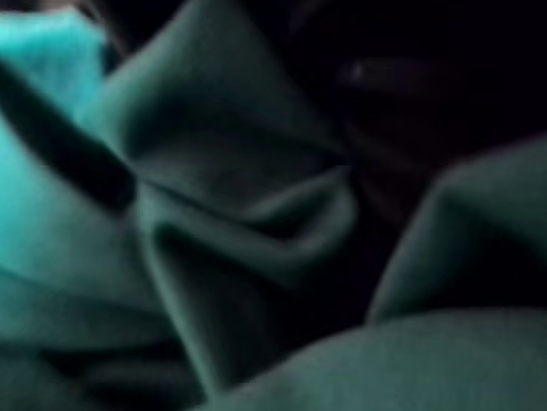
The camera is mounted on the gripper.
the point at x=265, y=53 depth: 7 cm
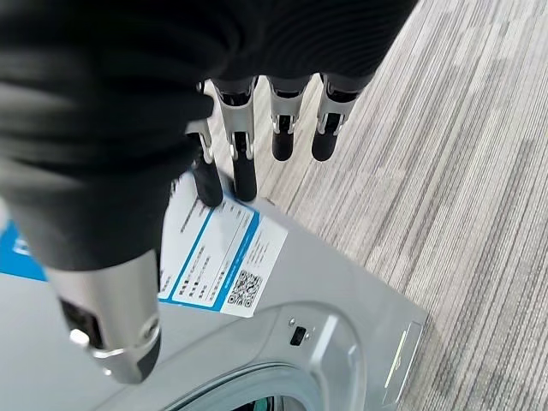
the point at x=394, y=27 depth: 7 cm
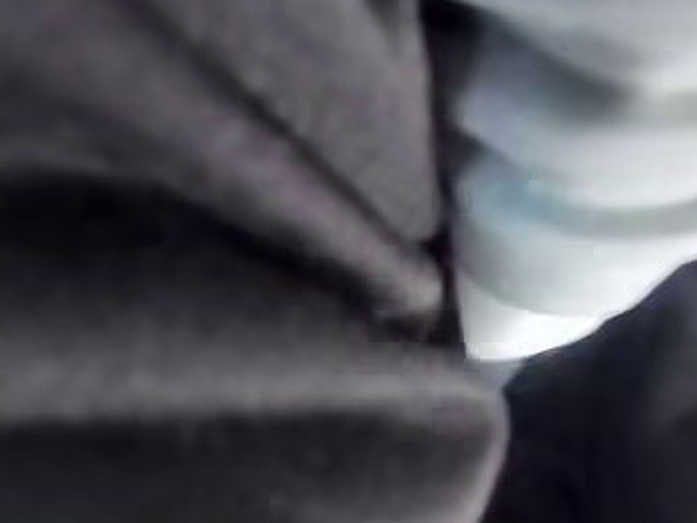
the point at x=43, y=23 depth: 6 cm
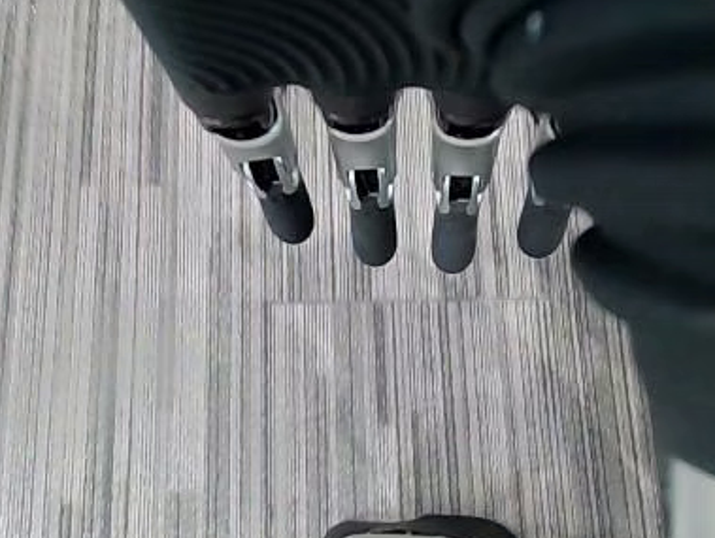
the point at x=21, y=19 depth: 72 cm
